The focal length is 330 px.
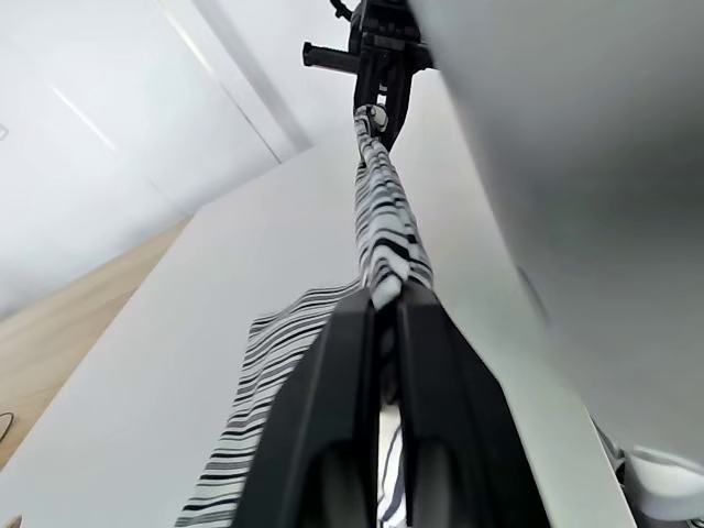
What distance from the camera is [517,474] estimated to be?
1.96 inches

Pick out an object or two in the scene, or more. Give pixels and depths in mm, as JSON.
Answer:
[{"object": "striped cloth", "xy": [380, 235], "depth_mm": 93}]

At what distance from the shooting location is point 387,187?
11.9 centimetres

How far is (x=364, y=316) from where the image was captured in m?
0.072

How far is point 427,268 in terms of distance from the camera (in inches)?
3.42

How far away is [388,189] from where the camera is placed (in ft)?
0.386

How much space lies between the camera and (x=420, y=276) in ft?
0.271

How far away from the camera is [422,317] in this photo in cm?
7.0

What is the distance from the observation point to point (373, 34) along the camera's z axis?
20.8 centimetres
